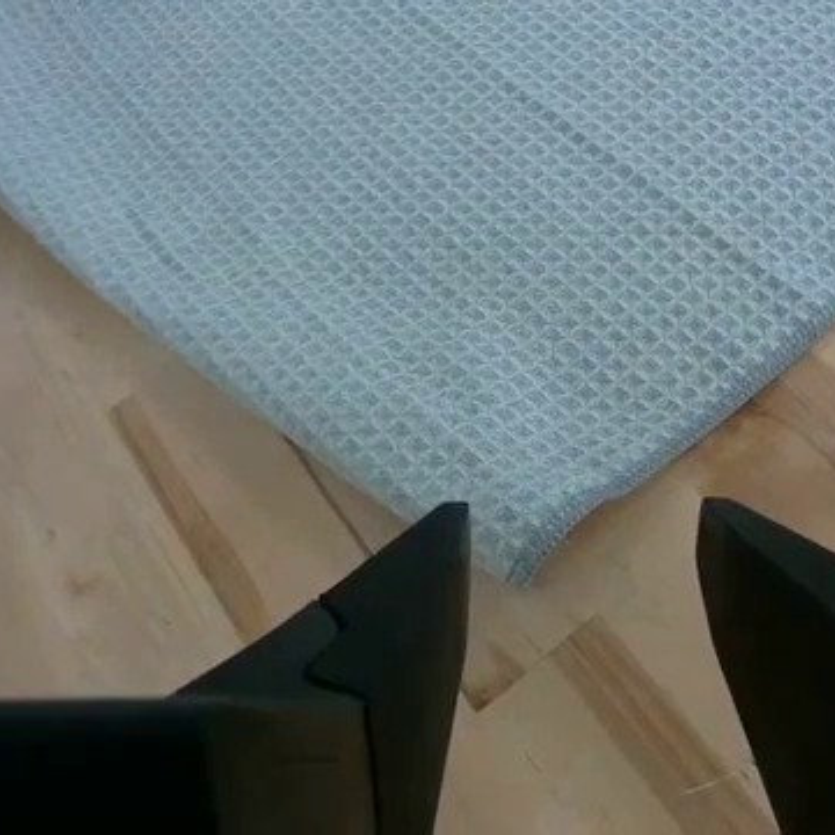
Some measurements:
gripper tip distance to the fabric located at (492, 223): 18 cm.
